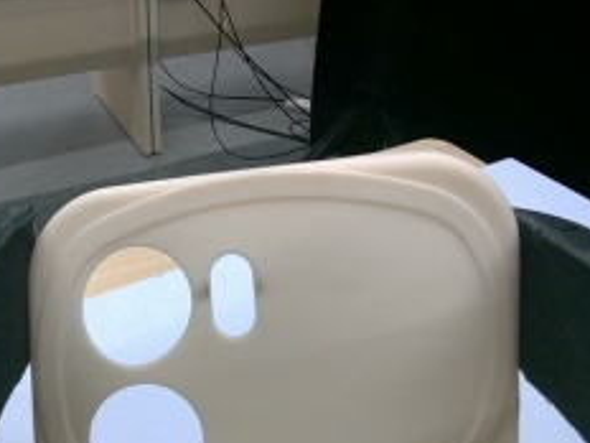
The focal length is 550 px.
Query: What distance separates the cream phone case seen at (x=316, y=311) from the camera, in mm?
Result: 90 millimeters.
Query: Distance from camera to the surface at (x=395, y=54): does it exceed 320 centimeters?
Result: Nope.
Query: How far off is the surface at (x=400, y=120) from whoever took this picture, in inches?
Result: 59.2 inches.
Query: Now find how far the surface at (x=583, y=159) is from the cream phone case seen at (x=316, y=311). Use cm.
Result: 116.9 centimeters.
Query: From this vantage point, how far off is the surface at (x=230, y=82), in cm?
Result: 226.4 centimeters.
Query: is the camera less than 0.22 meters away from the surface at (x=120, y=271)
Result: Nope.
